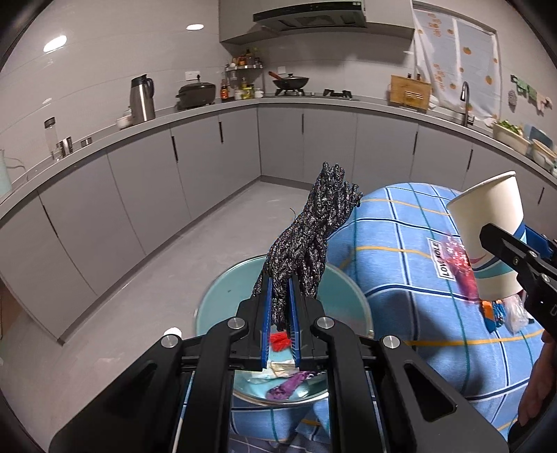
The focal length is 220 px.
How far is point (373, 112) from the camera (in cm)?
116.6
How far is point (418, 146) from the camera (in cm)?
112.5
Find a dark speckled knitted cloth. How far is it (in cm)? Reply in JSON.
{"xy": [298, 250], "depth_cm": 12.6}
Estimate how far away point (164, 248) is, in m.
1.20
